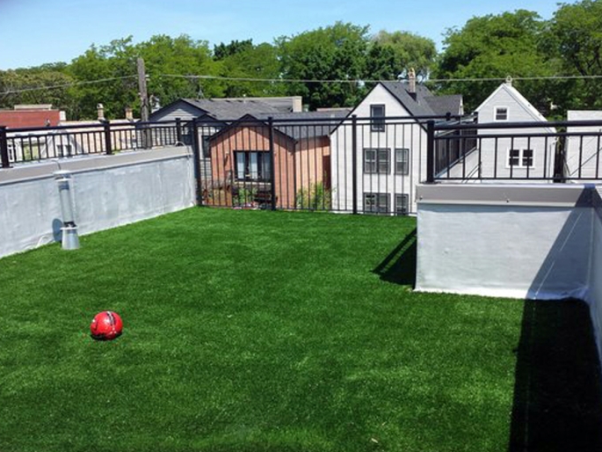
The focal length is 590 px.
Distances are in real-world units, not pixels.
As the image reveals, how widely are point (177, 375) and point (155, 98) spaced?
49.2 metres

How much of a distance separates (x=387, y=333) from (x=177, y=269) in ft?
9.76

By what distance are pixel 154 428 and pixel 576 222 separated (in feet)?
12.9

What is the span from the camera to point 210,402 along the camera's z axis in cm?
383

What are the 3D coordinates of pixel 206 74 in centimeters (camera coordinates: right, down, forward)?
(-945, -1523, 5943)

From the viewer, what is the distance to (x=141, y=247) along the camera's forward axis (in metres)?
7.98

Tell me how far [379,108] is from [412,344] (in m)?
26.4

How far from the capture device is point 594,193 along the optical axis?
5147 mm

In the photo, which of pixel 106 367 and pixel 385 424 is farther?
pixel 106 367

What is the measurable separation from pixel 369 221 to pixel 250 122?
2936 mm

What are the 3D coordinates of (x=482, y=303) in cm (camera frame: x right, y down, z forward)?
(165, 71, 540)

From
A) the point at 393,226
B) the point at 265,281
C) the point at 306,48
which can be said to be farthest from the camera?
the point at 306,48

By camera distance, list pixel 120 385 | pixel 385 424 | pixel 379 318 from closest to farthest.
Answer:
1. pixel 385 424
2. pixel 120 385
3. pixel 379 318

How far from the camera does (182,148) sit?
1087 centimetres

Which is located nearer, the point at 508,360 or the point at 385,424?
the point at 385,424

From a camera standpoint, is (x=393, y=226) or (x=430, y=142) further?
(x=393, y=226)

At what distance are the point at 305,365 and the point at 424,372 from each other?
2.77 ft

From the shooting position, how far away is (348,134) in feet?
90.0

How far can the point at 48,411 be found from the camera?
12.4 feet

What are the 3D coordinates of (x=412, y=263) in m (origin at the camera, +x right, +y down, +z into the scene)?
(1.28, 0.43, 6.81)

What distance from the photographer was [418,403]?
3.70 meters

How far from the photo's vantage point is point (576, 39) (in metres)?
48.3

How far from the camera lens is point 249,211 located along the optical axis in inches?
404
